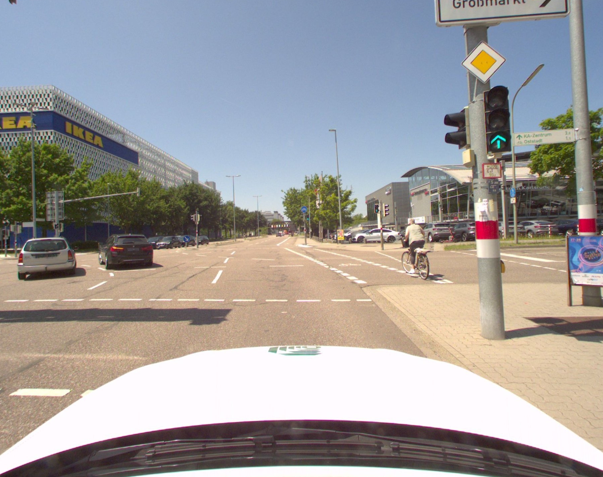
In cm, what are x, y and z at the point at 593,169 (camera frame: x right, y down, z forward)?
(1755, -414, 1992)

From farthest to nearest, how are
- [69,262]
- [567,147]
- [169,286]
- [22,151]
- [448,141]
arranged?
[22,151] → [567,147] → [69,262] → [169,286] → [448,141]

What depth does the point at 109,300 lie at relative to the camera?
6.91 m

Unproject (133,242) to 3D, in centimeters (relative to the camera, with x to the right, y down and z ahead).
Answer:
(-688, 17, 1301)

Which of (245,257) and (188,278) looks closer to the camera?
(188,278)

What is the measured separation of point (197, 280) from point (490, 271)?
904 centimetres

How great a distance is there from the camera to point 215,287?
8460 mm

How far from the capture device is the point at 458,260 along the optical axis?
13.6 m

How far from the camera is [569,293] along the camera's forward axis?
6920 millimetres

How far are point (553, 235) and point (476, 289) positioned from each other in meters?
21.2

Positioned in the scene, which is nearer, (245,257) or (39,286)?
(39,286)

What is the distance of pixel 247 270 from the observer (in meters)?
11.8

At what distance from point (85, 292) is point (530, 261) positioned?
48.6 ft

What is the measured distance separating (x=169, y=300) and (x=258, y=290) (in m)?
2.03

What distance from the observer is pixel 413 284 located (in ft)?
28.1

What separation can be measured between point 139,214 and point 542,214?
61.2 meters

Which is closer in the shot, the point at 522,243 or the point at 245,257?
the point at 245,257

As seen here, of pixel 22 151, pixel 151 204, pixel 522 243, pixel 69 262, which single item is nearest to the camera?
pixel 69 262

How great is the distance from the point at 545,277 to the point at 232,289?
8353 millimetres

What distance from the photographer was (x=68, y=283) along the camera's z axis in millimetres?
9733

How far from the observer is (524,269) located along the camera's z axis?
34.8ft

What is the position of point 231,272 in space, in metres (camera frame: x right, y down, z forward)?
(-2.49, 1.18, 11.48)

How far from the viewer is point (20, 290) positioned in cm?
879
